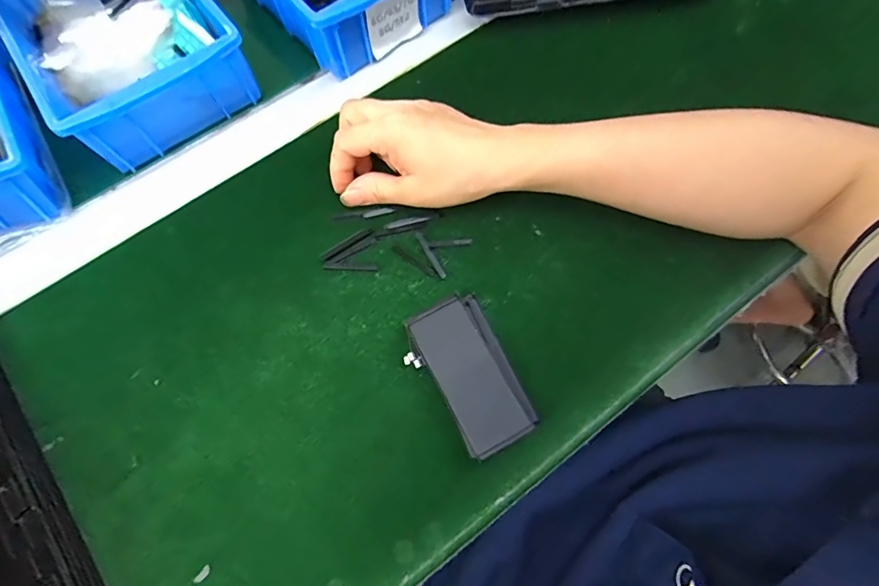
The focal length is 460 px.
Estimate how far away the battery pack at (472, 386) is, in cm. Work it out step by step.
Edge pixels: (430, 308), (505, 447)
True span ≈ 9.9 cm
Apparent span = sqrt((505 - 430)^2 + (447 - 308)^2) = 158 px
Depth = focal length * true span / apparent span = 460 * 9.9 / 158 = 28.8 cm
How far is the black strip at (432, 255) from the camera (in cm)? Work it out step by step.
Edge pixels: (417, 232), (444, 278)
True span ≈ 3.8 cm
Apparent span = sqrt((444 - 417)^2 + (278 - 232)^2) = 53 px
Depth = focal length * true span / apparent span = 460 * 3.8 / 53 = 33.0 cm
